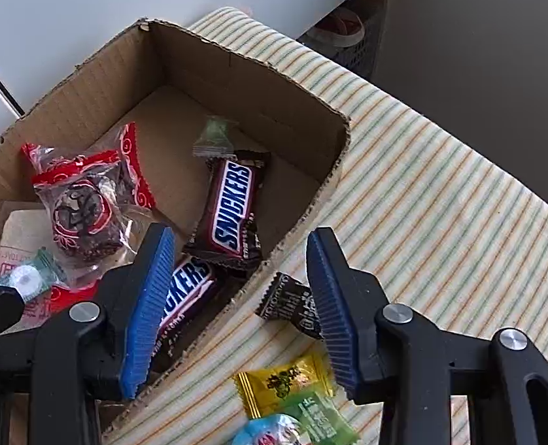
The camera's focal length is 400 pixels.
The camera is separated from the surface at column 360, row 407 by 20.1 cm.
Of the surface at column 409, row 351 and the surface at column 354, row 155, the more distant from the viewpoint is the surface at column 354, row 155.
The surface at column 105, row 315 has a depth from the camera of 7.8 cm.
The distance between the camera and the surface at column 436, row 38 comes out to 64.3 cm.
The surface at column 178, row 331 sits 18.6 cm from the camera.
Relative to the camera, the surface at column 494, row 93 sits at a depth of 63.6 cm.
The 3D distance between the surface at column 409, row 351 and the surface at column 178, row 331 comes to 13.4 cm.
